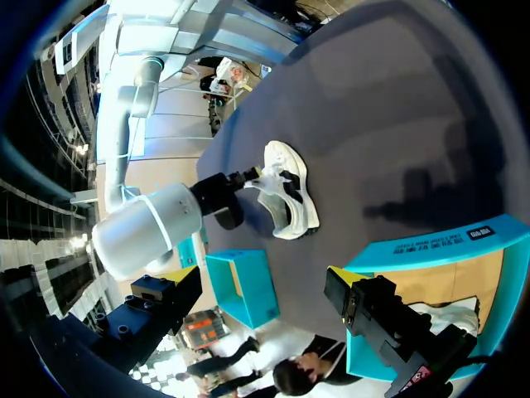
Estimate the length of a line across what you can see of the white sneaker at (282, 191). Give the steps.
True size ≈ 14.1 cm
Endpoints: (262, 203), (307, 177)
Apparent size = √((307 - 262)² + (203 - 177)²) = 52 px
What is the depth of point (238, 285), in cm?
89.3
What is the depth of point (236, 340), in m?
3.429
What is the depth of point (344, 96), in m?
0.343
